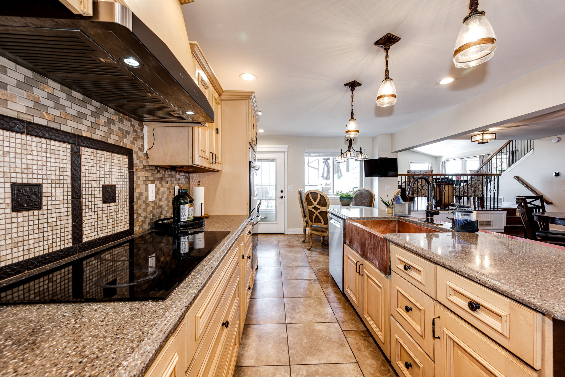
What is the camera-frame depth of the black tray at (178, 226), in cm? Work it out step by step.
Edge pixels: (154, 225), (205, 222)
Real size parallel to the image plane ≈ 37.2 cm
Apparent size = sqrt((205 - 154)^2 + (225 - 222)^2) = 51 px
Focal length ≈ 220 px
Distance = focal length * real size / apparent size = 220 * 37.2 / 51 = 160.5 cm
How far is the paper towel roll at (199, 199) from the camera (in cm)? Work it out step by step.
Edge pixels: (198, 186), (198, 215)
Real size parallel to the image plane ≈ 28.9 cm
Apparent size = 215 - 186 = 29 px
Distance = focal length * real size / apparent size = 220 * 28.9 / 29 = 219.2 cm
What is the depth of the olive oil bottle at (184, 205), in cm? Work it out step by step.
Edge pixels: (182, 188), (183, 222)
Real size parallel to the image plane ≈ 25.5 cm
Apparent size = sqrt((183 - 182)^2 + (222 - 188)^2) = 34 px
Distance = focal length * real size / apparent size = 220 * 25.5 / 34 = 165.0 cm
